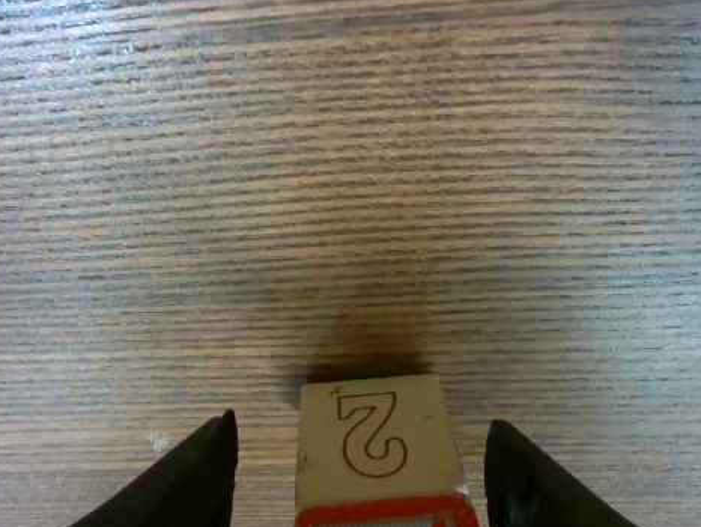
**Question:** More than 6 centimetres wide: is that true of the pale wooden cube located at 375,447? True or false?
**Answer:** false

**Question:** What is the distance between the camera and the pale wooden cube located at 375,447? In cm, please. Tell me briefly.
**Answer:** The depth is 9.0 centimetres.

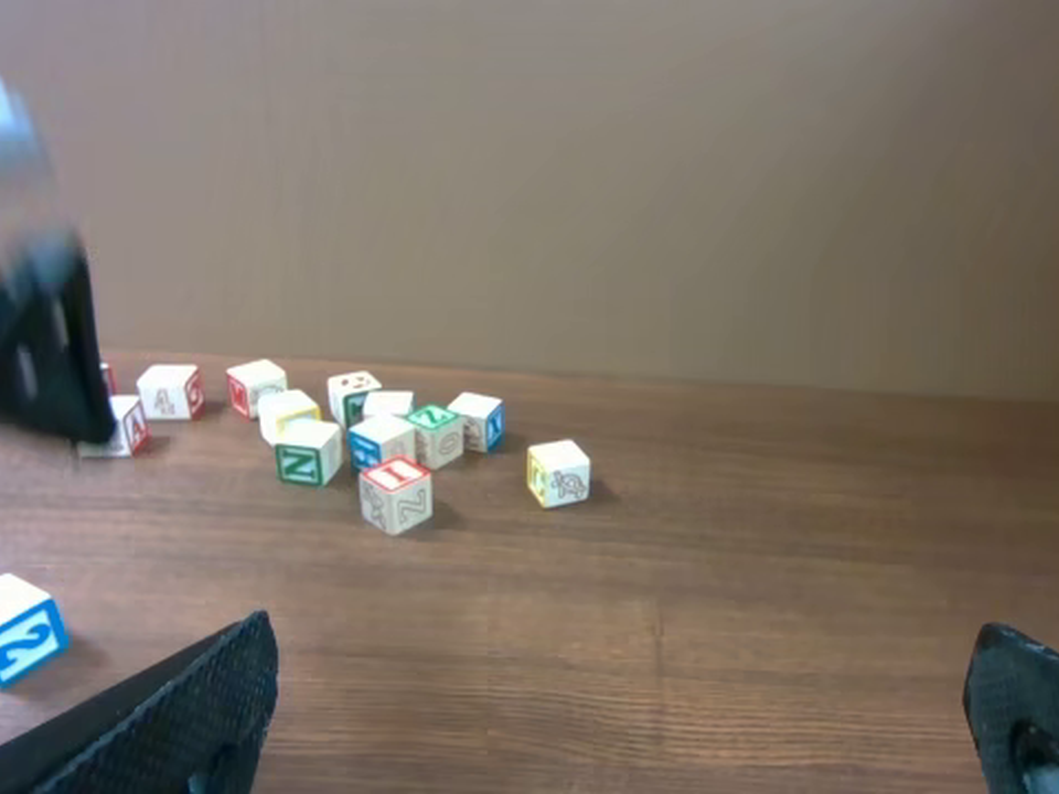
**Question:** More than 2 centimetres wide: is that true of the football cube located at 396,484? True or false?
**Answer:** true

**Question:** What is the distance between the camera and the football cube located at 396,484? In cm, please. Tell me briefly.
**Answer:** The depth is 40.4 centimetres.

